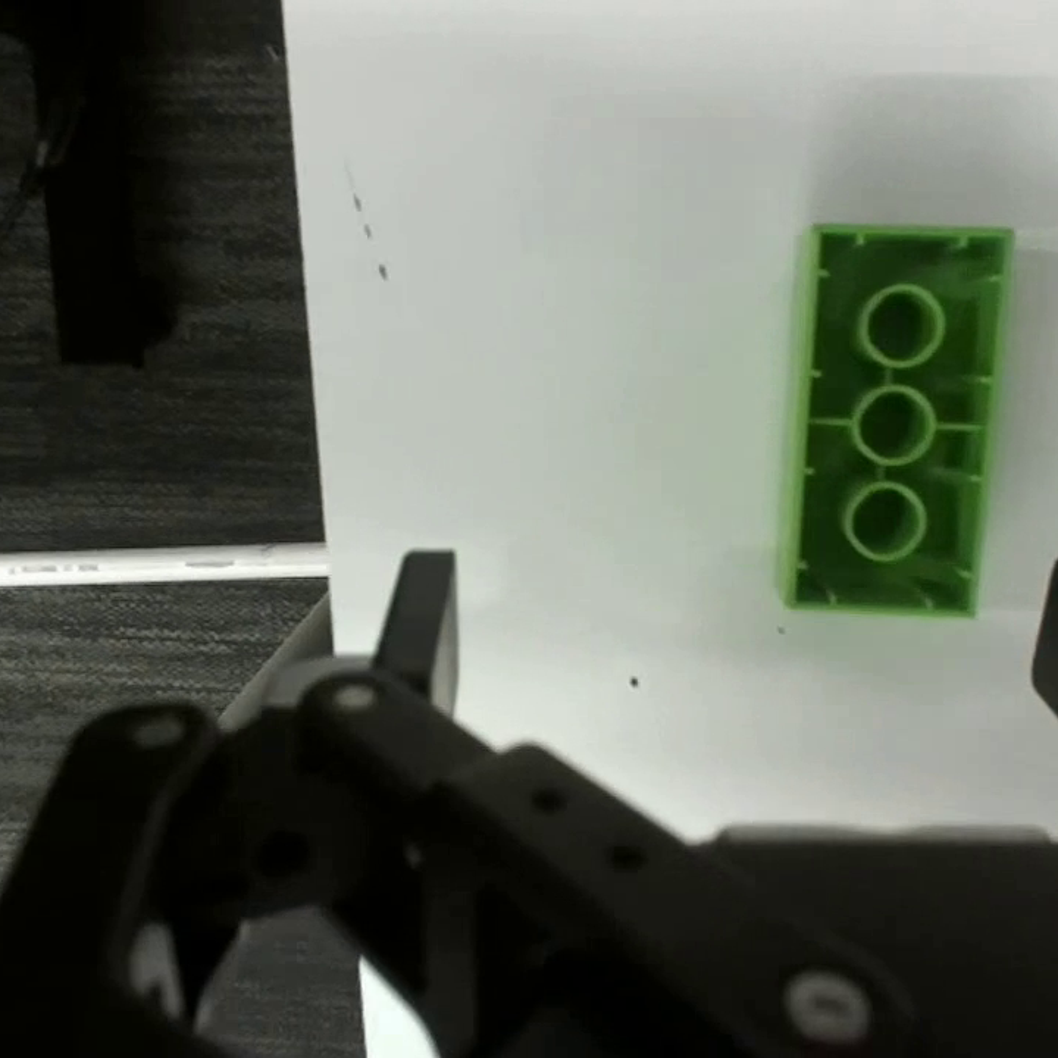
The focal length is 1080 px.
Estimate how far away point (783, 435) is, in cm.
20.7
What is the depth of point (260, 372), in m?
1.031
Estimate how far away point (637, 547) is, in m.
0.214
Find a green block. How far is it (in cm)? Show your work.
Pixel: (900, 284)
Edge pixels: (881, 610), (907, 229)
Size in pixels = sqrt((907 - 881)^2 + (610 - 229)^2) = 382 px
Actual size: about 6.4 cm
Depth = focal length * actual size / size in pixels = 1080 * 6.4 / 382 = 18.1 cm
